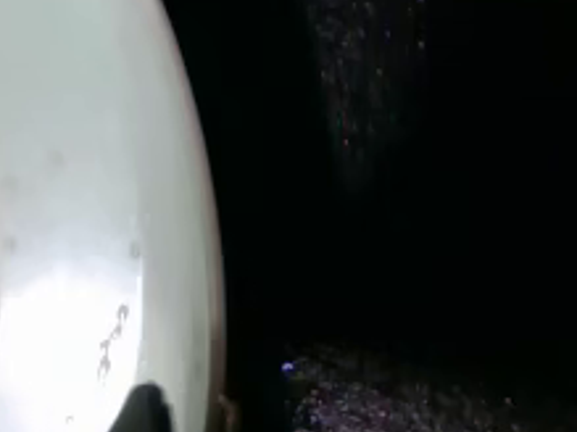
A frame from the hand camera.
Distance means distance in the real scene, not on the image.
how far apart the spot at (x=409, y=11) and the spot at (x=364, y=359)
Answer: Approximately 0.044 m.
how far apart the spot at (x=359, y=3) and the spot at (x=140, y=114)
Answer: Approximately 0.030 m.
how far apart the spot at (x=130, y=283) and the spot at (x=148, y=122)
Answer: Approximately 0.021 m.
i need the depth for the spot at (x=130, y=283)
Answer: Approximately 0.110 m.
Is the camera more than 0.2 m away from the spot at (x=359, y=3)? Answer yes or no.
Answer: No.
